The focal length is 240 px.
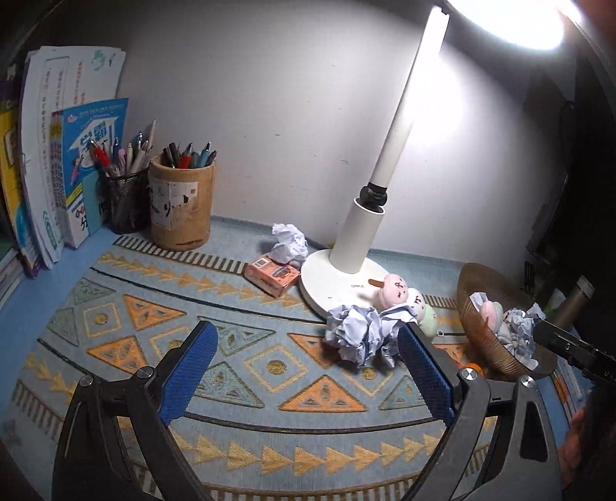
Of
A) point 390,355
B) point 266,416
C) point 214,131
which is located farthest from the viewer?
point 214,131

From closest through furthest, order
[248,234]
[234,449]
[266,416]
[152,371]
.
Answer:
[152,371] < [234,449] < [266,416] < [248,234]

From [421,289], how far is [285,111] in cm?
36.7

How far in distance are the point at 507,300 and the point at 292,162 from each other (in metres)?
0.513

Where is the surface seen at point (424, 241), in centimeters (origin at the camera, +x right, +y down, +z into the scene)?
(22.7, -3.1, 41.0)

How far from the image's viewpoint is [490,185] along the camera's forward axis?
339 millimetres

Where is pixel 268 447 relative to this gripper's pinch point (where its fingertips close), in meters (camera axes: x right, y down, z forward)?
(-0.029, 0.119, 0.015)

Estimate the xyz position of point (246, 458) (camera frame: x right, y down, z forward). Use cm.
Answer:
(-4.7, 15.7, 13.2)

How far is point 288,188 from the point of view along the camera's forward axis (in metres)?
0.354

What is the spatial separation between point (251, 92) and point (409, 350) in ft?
1.138

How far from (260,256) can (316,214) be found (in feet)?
0.371

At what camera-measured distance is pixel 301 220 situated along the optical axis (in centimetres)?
38.4

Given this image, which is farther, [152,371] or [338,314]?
[338,314]

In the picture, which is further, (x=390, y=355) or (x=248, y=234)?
(x=248, y=234)

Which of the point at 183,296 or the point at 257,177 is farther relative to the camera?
the point at 257,177

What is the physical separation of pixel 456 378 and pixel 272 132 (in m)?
0.343

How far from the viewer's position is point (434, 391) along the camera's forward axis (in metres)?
0.066

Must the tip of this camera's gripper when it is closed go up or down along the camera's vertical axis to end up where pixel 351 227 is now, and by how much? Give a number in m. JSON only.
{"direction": "up", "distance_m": 0.074}

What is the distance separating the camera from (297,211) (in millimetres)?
375

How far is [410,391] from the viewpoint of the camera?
21.6cm

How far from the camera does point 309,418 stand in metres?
0.175

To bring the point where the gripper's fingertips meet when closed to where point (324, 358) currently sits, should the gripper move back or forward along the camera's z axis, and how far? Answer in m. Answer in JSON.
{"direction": "forward", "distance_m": 0.104}

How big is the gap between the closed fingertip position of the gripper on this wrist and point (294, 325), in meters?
0.138

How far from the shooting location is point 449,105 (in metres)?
0.267

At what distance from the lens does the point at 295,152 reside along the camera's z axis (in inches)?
12.70

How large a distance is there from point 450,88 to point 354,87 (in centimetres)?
16.4

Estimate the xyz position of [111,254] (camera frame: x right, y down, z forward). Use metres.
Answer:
(-0.276, -0.004, 0.254)
